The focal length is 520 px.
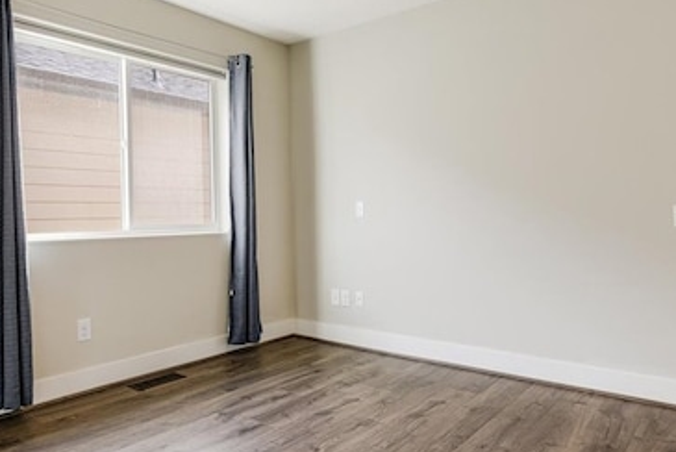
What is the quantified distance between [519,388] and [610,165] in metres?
1.40

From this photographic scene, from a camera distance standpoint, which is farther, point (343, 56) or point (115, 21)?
point (343, 56)

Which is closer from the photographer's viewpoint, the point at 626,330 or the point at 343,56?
the point at 626,330

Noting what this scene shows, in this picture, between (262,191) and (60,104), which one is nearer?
(60,104)

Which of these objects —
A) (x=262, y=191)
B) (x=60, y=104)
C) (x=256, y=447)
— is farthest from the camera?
(x=262, y=191)

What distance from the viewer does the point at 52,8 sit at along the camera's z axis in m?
2.89

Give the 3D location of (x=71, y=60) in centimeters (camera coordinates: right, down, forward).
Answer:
(-164, -102, 307)

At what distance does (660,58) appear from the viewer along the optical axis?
2858 millimetres

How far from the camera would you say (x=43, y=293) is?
114 inches

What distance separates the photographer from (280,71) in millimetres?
4434

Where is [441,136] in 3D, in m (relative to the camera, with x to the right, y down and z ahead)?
(0.72, -0.64, 3.66)

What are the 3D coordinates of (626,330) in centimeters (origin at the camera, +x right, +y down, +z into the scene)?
(160, 58, 301)

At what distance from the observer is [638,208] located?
9.69ft

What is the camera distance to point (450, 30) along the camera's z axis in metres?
3.58

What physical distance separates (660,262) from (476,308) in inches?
43.1

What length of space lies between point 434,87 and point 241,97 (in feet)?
4.70

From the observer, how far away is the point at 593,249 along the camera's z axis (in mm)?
3100

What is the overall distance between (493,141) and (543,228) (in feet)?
2.11

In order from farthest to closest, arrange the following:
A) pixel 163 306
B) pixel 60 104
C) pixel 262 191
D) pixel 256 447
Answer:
pixel 262 191 → pixel 163 306 → pixel 60 104 → pixel 256 447

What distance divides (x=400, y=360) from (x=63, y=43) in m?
3.03

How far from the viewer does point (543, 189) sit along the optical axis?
3254mm

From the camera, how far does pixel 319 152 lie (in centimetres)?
434

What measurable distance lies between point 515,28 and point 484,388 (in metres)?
2.24
